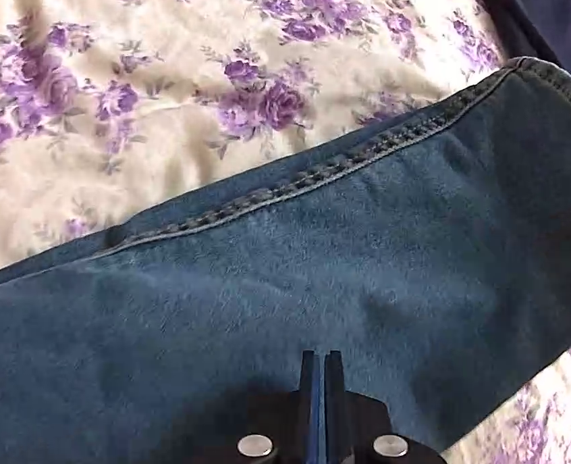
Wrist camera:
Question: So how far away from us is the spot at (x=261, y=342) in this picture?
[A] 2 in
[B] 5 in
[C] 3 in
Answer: B

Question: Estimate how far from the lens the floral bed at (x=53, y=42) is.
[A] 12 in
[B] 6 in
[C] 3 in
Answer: B

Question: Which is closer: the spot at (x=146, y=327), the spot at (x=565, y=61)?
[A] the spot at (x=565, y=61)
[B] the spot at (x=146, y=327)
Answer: B

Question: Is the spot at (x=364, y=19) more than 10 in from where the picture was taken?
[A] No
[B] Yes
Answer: A

